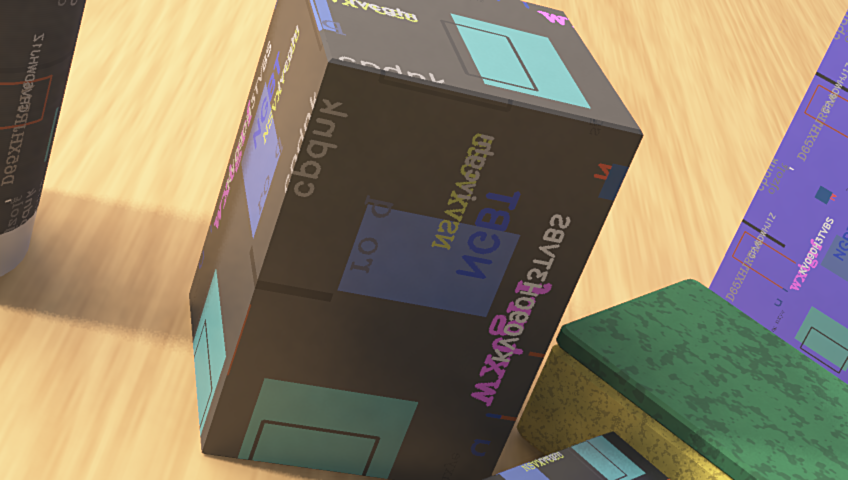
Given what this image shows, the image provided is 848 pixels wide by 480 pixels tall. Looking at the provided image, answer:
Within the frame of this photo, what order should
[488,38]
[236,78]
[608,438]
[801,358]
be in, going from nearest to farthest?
[488,38]
[608,438]
[801,358]
[236,78]

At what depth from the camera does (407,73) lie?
0.315 m

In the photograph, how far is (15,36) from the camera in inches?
13.84

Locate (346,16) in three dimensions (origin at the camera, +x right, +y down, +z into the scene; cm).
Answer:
(-1.8, -5.1, 33.3)

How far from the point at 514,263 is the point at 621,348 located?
0.209 feet

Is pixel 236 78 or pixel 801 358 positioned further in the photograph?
pixel 236 78

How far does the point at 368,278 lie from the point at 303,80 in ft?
0.160

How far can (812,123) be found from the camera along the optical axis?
1.529 ft

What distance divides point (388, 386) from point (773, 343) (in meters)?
0.131

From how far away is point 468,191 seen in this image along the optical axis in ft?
1.088

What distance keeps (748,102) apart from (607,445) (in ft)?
1.312

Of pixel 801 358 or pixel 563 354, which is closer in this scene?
pixel 563 354

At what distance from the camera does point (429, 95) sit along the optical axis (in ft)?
1.039

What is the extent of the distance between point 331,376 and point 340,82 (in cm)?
7.9

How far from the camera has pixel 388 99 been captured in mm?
315

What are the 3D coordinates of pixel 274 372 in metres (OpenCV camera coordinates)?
(-0.036, 0.032, 0.349)

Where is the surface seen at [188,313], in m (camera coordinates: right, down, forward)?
(-0.067, 0.021, 0.410)

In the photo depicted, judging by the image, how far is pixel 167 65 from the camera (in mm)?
546

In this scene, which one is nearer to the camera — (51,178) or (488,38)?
(488,38)

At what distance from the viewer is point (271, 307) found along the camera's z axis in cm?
33.9

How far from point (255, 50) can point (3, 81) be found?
234mm

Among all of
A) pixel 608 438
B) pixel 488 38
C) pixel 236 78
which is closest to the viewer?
pixel 488 38

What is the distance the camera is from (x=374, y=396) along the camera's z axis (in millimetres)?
358
